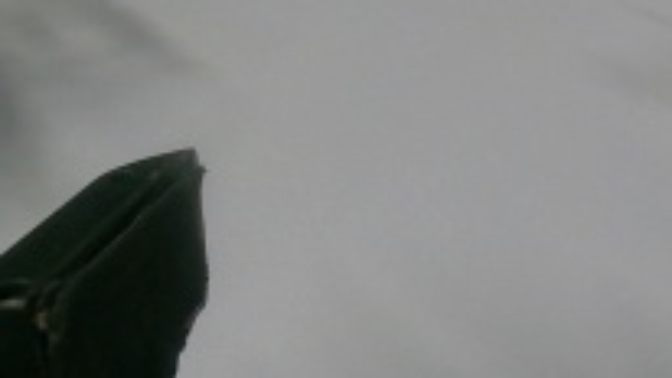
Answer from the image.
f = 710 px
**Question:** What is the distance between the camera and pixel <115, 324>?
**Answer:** About 7.4 centimeters

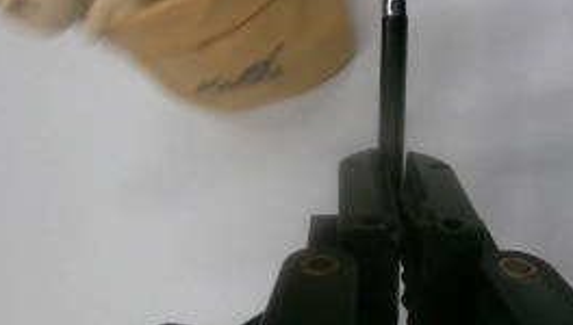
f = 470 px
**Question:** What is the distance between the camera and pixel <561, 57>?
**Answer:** About 15.0 centimeters

